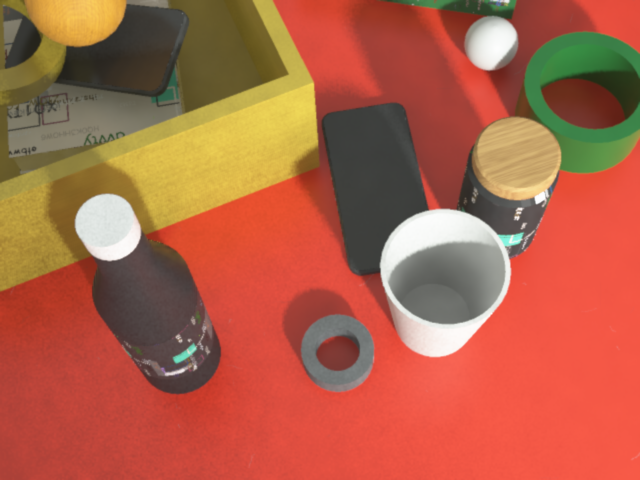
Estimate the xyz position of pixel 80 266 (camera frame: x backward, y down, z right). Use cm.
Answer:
(-72.9, 2.0, -18.3)

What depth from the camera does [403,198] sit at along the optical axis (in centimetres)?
73.4

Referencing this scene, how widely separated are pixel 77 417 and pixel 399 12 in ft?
1.387

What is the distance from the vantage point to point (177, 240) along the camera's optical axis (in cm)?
73.5

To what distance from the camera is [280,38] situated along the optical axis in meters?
0.663

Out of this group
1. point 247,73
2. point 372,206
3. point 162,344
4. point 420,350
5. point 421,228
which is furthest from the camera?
point 247,73

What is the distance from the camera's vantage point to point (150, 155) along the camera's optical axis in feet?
2.113

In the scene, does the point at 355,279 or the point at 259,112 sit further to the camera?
the point at 355,279

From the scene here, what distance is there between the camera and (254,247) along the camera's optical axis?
0.731 metres

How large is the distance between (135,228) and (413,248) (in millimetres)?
230

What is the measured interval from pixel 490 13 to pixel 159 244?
39.3 centimetres

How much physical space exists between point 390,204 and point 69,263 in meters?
0.249

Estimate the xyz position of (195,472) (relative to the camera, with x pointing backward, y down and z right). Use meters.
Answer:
(-0.663, 0.161, -0.086)

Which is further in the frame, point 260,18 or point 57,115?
point 57,115

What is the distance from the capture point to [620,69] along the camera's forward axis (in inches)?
29.36

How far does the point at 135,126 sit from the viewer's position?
2.436ft

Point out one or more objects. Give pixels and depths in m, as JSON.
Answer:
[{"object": "phone", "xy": [372, 178], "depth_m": 0.742}, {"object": "cup", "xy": [443, 279], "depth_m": 0.702}]

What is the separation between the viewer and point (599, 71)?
765 millimetres
